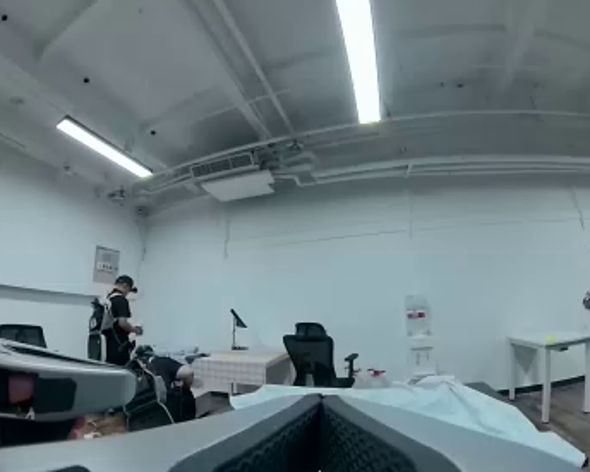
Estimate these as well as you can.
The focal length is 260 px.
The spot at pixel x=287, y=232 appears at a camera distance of 11.4 feet.
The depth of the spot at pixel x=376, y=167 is 8.9 feet.
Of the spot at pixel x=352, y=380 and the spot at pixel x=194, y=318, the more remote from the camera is the spot at pixel x=194, y=318.
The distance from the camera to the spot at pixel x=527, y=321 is 7.1 feet.
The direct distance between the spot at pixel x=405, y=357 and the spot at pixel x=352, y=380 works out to 2.5 feet.
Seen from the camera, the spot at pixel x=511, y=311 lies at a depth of 7.4 feet.
